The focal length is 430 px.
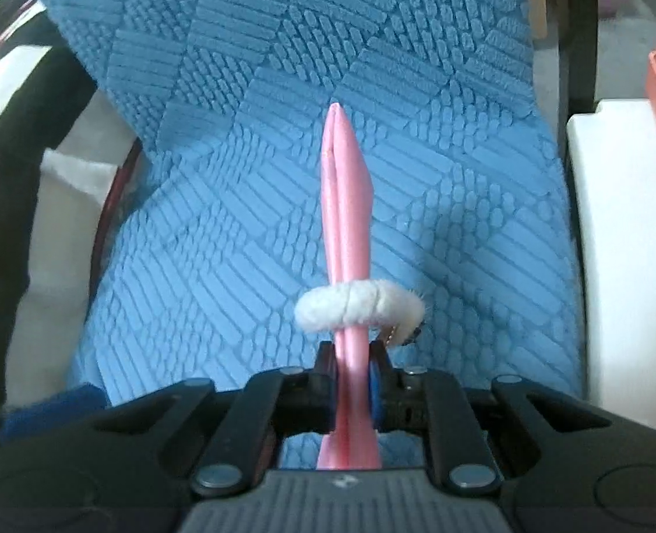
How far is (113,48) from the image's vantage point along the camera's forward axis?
0.919 feet

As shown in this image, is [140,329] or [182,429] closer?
[182,429]

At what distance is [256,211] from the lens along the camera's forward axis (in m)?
0.310

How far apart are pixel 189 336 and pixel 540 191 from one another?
0.245 meters

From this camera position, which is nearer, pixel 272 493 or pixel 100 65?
pixel 272 493

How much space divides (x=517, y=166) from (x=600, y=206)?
2.30 inches

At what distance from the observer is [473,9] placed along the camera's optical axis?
21.1 centimetres

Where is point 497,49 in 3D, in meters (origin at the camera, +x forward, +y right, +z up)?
(0.228, 0.105, 0.135)

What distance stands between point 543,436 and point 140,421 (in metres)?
0.074

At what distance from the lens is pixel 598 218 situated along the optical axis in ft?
0.697

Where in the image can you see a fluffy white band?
[361,307]

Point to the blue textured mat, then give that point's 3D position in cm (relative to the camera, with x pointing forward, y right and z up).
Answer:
[236, 214], at (31.6, -6.9, 3.9)

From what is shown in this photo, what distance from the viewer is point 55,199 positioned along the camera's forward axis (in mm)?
306

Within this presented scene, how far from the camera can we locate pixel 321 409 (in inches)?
3.65

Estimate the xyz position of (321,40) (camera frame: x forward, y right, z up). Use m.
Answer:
(0.264, -0.006, 0.153)

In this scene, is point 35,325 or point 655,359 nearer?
point 655,359

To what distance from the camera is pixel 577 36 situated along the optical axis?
0.207m

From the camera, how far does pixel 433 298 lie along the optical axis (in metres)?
0.228

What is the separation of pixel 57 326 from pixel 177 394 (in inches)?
12.11
